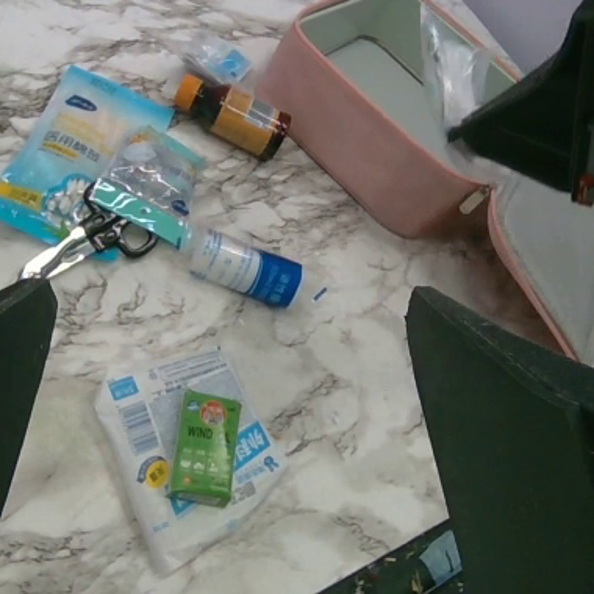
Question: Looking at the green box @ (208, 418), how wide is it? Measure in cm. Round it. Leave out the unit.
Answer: 3

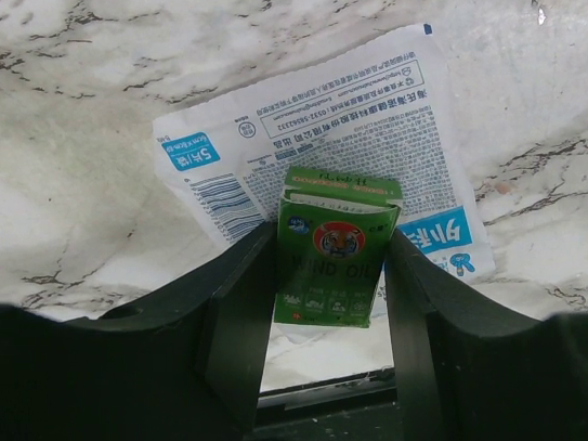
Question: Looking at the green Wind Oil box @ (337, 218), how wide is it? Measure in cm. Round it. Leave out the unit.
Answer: 3

